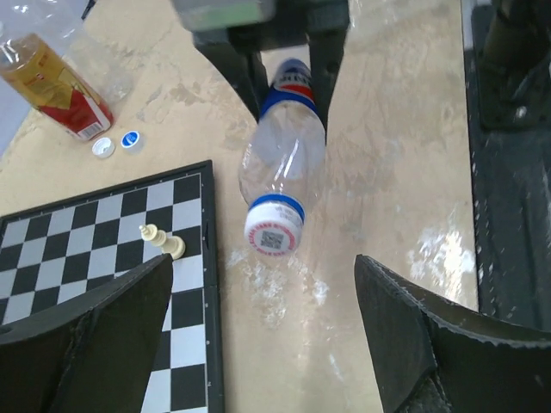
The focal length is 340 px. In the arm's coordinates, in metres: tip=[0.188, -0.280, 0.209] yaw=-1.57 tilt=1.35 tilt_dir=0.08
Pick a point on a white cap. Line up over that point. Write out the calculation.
White cap: at (274, 224)
Spot straight below the gripper: (331, 330)
Offset right in the picture ~ 0.003 m
Offset up in the picture ~ 0.023 m
Picture right, in the arm's axes = (cos(yaw), sin(yaw)) = (cos(-1.57), sin(-1.57)) = (0.001, -1.000)
Picture up, in the arm's axes = (-sin(yaw), cos(yaw)) = (1.000, 0.001)
Move = offset right * picture right + offset up * picture up = 0.003 * (0.001, -1.000) + 0.023 * (1.000, 0.001) = (0.023, -0.003) m
New position = tip + move = (0.188, -0.280) + (0.023, -0.003) = (0.211, -0.283) m
Distance to move = sqrt(0.023**2 + (-0.003)**2) = 0.023 m
Lined up to begin with (within 0.02 m)? 0.023 >= 0.02, so no
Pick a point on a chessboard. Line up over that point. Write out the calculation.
Chessboard: at (64, 249)
Spot straight below the gripper: (331, 330)
Offset right in the picture ~ -0.314 m
Offset up in the picture ~ 0.101 m
Picture right, in the arm's axes = (cos(yaw), sin(yaw)) = (cos(-1.57), sin(-1.57)) = (0.001, -1.000)
Picture up, in the arm's axes = (-sin(yaw), cos(yaw)) = (1.000, 0.001)
Move = offset right * picture right + offset up * picture up = -0.314 * (0.001, -1.000) + 0.101 * (1.000, 0.001) = (0.101, 0.314) m
New position = tip + move = (0.188, -0.280) + (0.101, 0.314) = (0.289, 0.034) m
Distance to move = sqrt(0.101**2 + 0.314**2) = 0.330 m
Lined up to begin with (within 0.02 m)? 0.330 >= 0.02, so no
